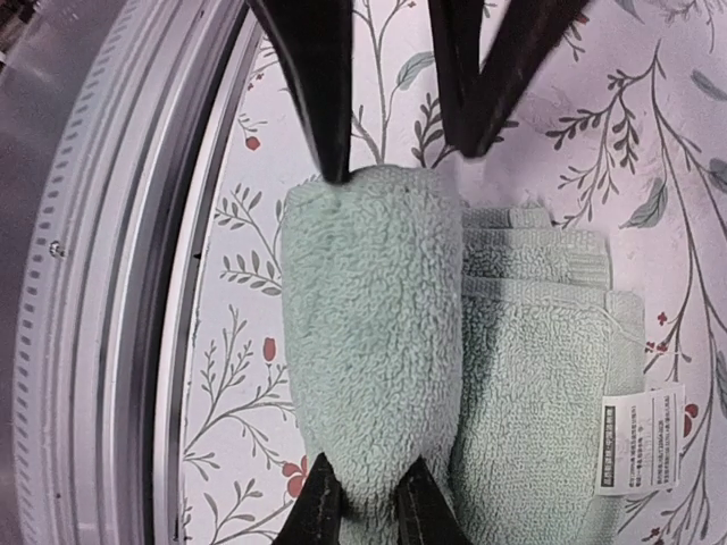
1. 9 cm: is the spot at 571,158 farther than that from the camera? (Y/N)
Y
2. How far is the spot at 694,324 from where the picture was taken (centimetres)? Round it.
10
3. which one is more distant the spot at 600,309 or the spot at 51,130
spot at 51,130
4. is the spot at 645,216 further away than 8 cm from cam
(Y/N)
Y
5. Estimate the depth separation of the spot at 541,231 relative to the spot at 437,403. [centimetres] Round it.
4
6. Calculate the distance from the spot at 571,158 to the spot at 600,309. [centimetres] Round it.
5
